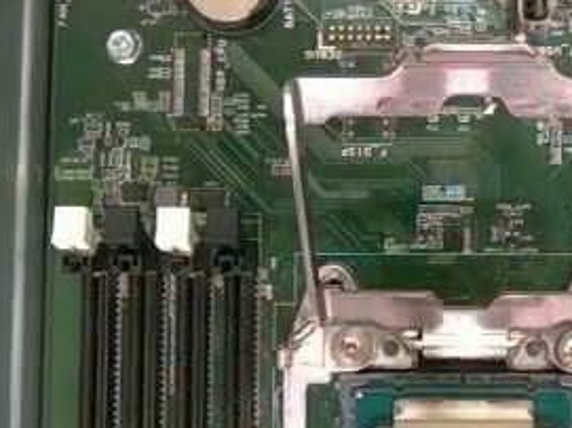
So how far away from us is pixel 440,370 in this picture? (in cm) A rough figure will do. 17 cm
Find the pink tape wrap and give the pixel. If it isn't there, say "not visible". not visible
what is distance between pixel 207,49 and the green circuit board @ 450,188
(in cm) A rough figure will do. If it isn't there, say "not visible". 6 cm
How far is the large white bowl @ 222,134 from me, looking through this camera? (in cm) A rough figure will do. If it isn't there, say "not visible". not visible
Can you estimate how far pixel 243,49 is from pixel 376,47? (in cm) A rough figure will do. 3 cm
